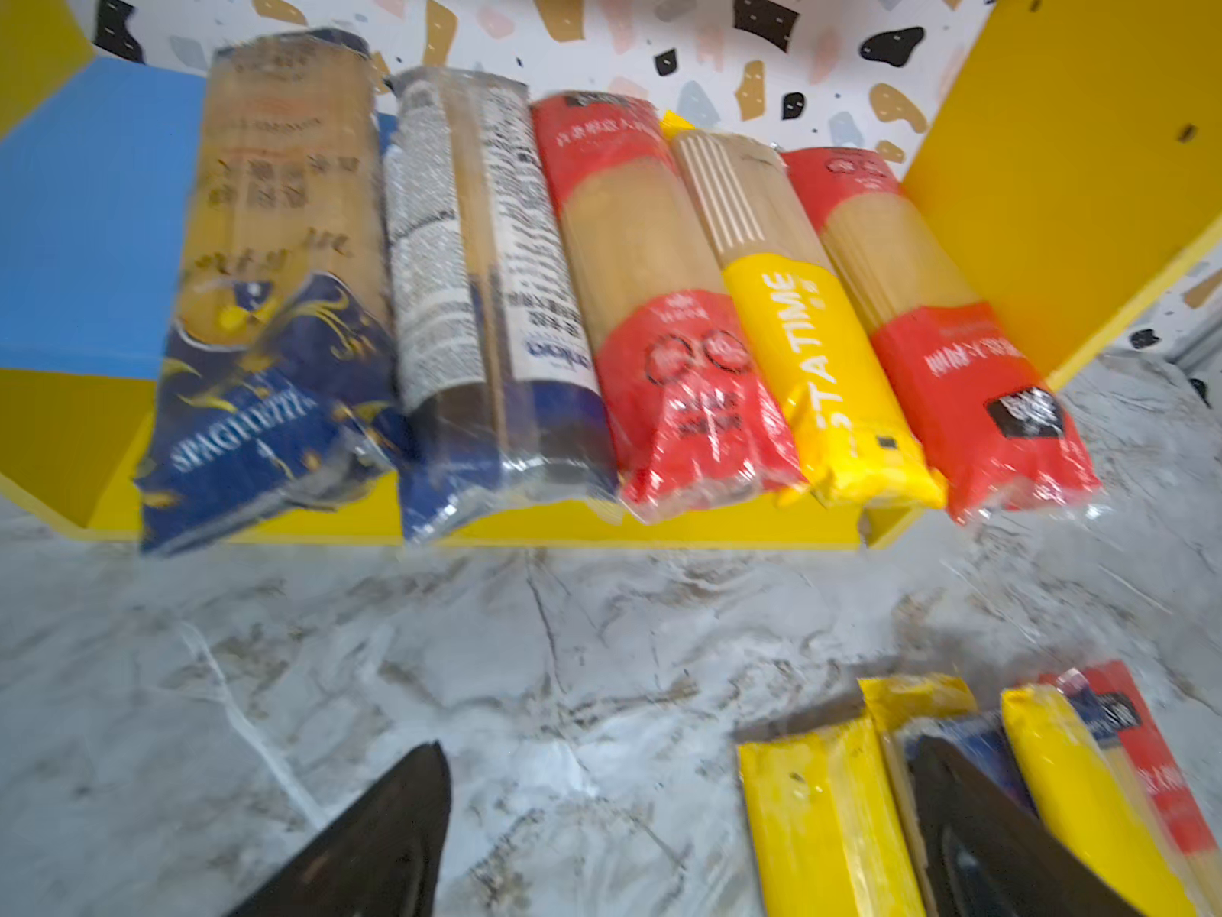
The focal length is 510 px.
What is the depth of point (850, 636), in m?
0.361
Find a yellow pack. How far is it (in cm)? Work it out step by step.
Location: (835, 867)
Opposite edges: (754, 847), (896, 816)
Apparent size = √((896 - 754)² + (847 - 816)²) = 145 px
True size ≈ 8.0 cm
Distance = focal length · true size / apparent size = 510 · 8.0 / 145 = 28.1 cm
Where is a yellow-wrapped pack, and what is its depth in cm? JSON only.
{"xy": [860, 453], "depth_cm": 20.6}
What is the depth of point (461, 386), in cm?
18.3
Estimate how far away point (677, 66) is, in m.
0.420
